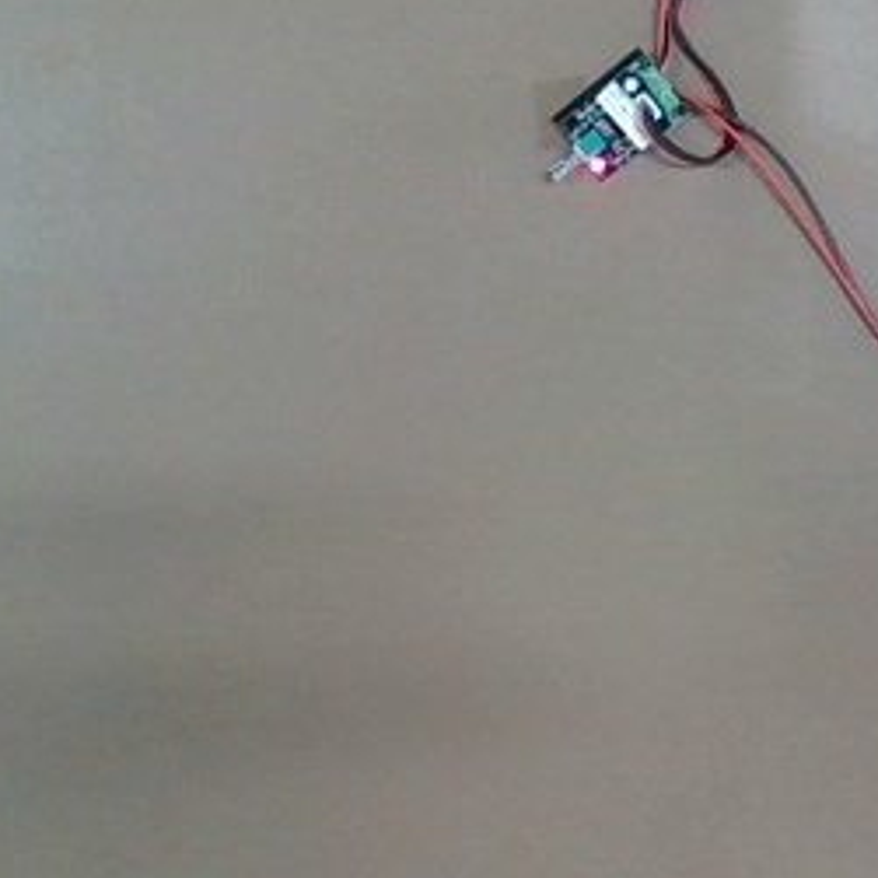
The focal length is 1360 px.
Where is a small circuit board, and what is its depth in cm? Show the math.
Position in the image: (634, 103)
Edges: (550, 174), (666, 78)
Apparent size = √((666 − 550)² + (174 − 78)²) = 151 px
Actual size ≈ 6.5 cm
Depth = focal length × actual size ÷ apparent size = 1360 × 6.5 ÷ 151 = 58.5 cm
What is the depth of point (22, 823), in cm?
63.6
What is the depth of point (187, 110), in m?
0.59
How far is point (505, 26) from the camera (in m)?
0.59
